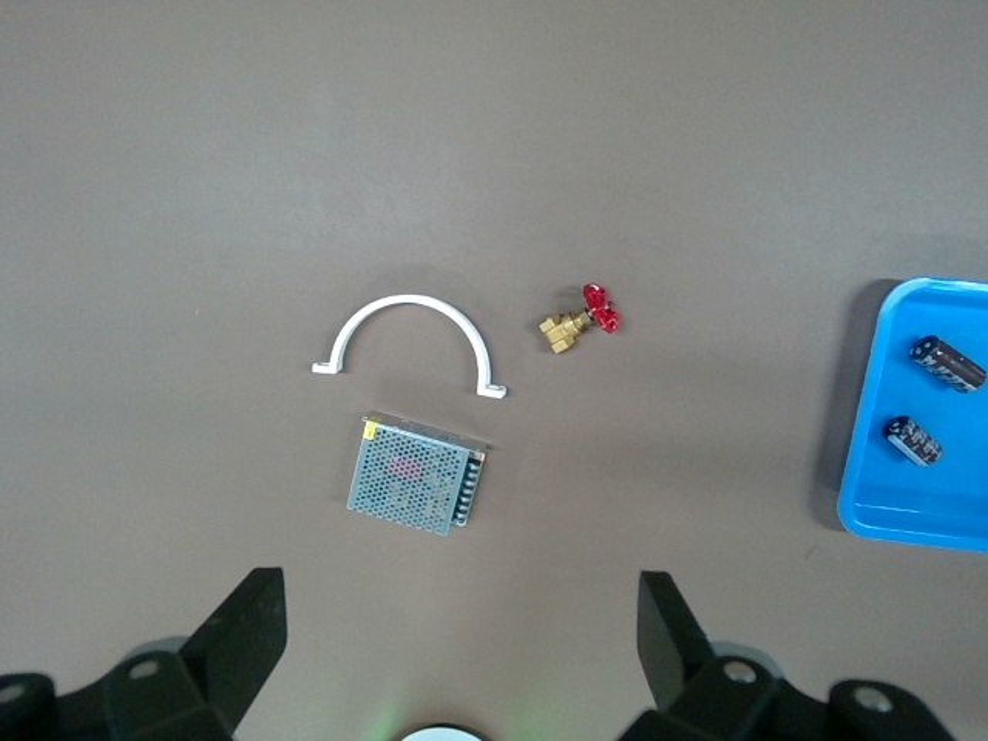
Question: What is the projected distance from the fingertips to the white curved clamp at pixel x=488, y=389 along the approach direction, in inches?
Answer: 17.5

